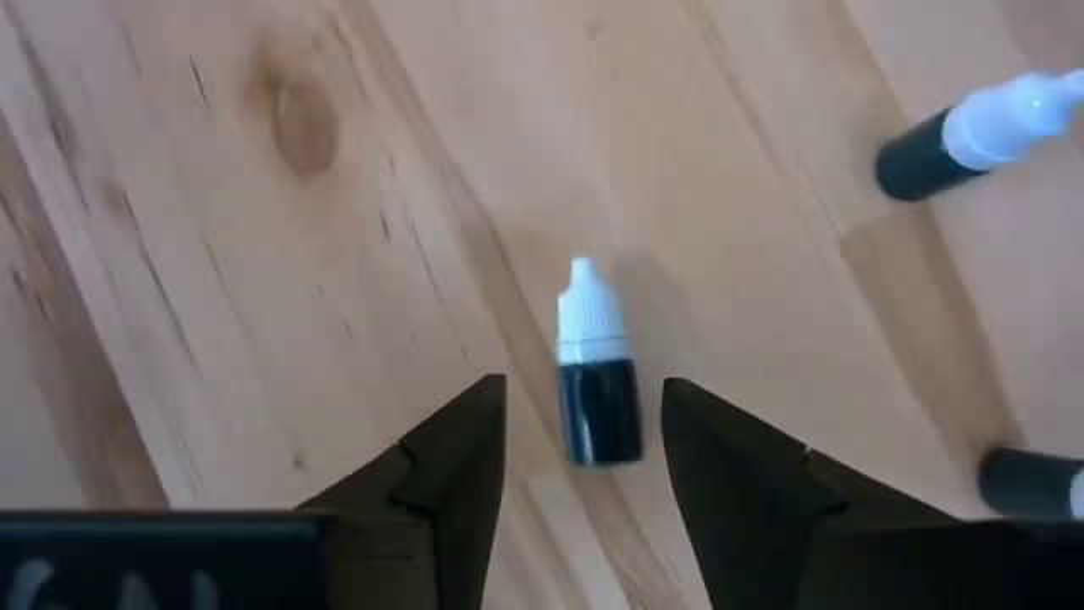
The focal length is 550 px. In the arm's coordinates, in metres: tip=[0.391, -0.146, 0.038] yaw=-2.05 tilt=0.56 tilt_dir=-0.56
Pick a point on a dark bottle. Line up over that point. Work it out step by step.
Dark bottle: pixel (595, 380)
Where the gripper would land: (586, 408)
Offset right in the picture ≈ 0.002 m
Offset up in the picture ≈ 0.007 m
Picture right, in the arm's axes = (cos(yaw), sin(yaw)) = (cos(-2.05), sin(-2.05)) = (-0.461, -0.887)
Picture up, in the arm's axes = (-sin(yaw), cos(yaw)) = (0.887, -0.461)
Move = offset right * picture right + offset up * picture up = 0.002 * (-0.461, -0.887) + 0.007 * (0.887, -0.461) = (0.005, -0.005) m
Goal = tip + move = (0.391, -0.146) + (0.005, -0.005) = (0.396, -0.151) m
Length of the move = sqrt(0.005^2 + (-0.005)^2) = 0.007 m
Already lined up (within 0.02 m)? 0.007 < 0.02, so yes
